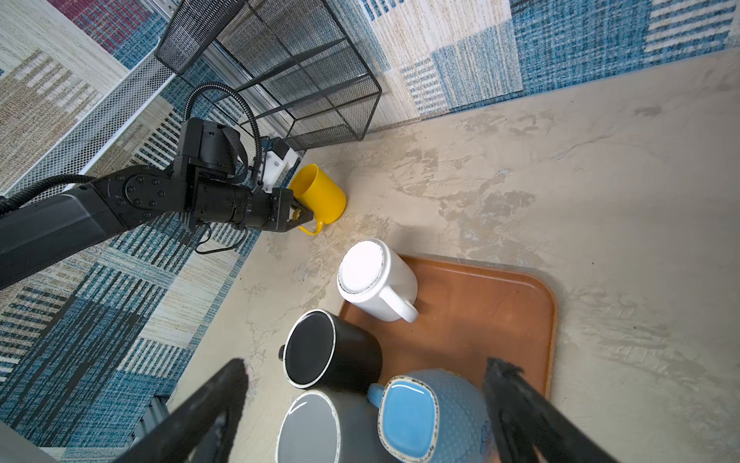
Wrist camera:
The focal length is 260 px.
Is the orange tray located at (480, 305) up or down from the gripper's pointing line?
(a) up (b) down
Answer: b
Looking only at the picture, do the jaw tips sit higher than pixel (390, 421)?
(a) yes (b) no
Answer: a
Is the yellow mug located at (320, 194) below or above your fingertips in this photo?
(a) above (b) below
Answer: a
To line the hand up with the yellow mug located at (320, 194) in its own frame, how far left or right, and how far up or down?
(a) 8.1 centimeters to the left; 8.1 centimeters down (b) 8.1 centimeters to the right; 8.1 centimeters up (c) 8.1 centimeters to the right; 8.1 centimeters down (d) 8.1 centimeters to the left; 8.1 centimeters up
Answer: a
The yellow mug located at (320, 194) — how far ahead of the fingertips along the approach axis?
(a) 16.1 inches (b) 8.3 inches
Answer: a
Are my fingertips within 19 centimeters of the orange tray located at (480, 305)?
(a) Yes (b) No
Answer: b
